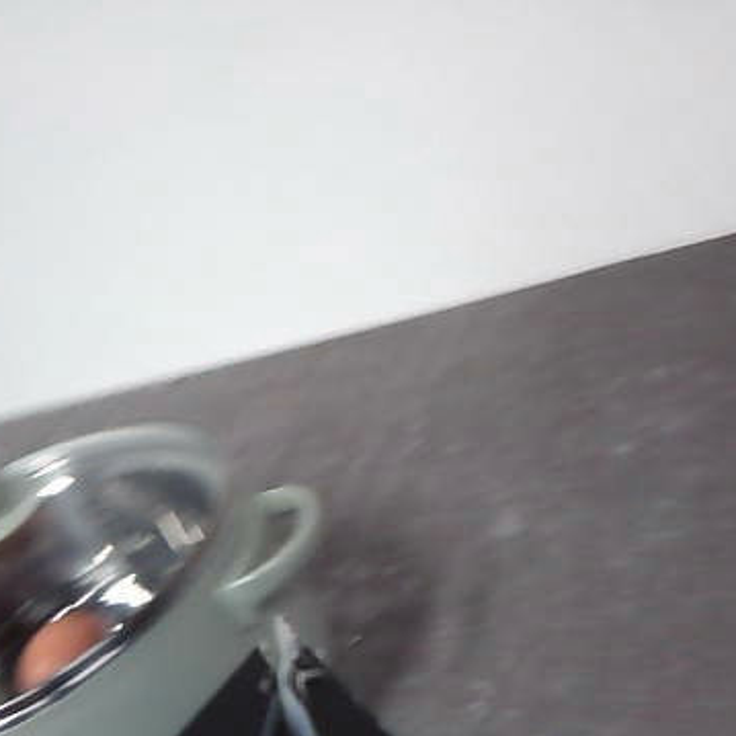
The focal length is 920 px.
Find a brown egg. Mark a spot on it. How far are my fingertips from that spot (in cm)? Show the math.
Where the fingertips would meet: pixel (282, 667), depth ≈ 13.4 cm
Brown egg: pixel (76, 630), depth ≈ 47.9 cm
Forward = object depth - fingertip depth = 47.9 - 13.4 = 34.5 cm
Right of the fingertips ≈ -10.7 cm
Down from the fingertips ≈ 4.7 cm
Straight-line distance = √(forward² + right² + down²) = √(34.5² + (-10.7)² + 4.7²) = 36.4 cm
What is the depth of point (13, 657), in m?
0.503
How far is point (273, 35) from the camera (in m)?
0.740
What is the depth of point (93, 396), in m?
1.035
